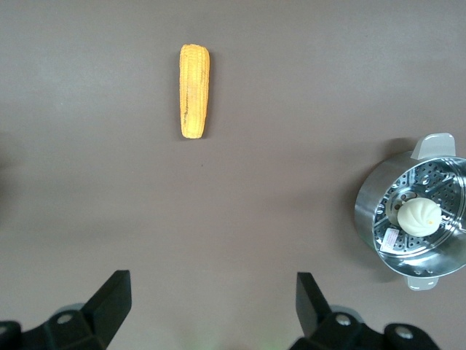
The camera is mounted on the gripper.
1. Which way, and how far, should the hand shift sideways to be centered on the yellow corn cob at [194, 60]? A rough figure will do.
Left 51 millimetres
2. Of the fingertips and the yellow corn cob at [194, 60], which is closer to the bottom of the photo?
The fingertips
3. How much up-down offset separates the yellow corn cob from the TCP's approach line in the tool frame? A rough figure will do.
Up 211 millimetres
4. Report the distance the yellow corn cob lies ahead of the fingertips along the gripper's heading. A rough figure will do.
315 millimetres
